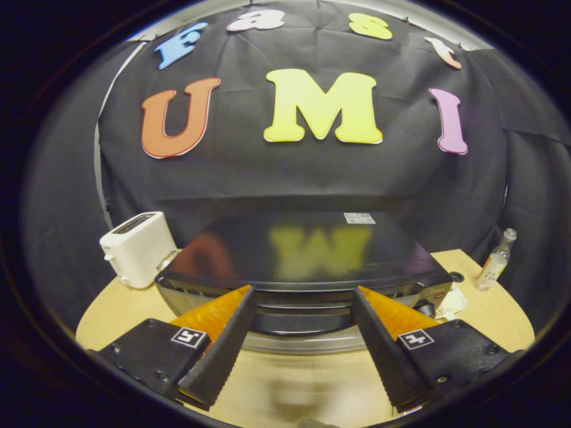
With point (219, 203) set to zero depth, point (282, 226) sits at -26.5 centimeters.
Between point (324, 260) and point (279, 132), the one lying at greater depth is point (279, 132).
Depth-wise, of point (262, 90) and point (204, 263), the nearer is point (204, 263).
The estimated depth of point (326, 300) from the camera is 15.4 centimeters.
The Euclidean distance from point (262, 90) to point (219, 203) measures 42.7 centimeters.
